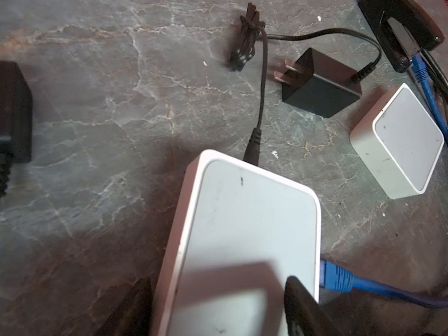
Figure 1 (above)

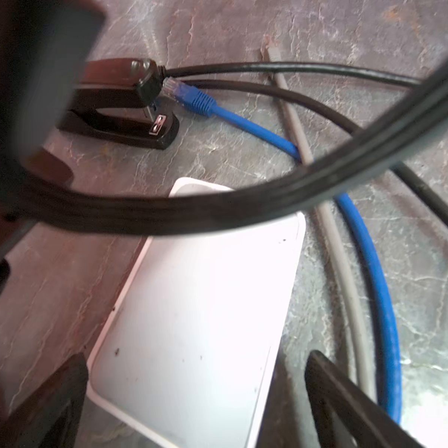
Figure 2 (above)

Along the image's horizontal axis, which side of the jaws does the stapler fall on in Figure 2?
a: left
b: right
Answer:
a
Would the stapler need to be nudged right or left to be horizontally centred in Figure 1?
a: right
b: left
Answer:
b
